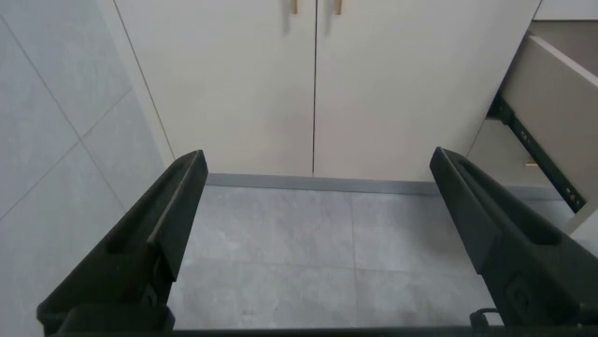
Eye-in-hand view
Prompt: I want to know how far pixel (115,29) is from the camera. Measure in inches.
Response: 24.5 inches.

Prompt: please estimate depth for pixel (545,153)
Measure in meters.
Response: 0.557 meters.

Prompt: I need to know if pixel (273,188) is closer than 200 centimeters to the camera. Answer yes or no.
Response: Yes.

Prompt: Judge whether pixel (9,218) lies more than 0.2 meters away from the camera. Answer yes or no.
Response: Yes.

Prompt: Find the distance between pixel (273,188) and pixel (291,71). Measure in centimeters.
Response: 44.9 centimeters.

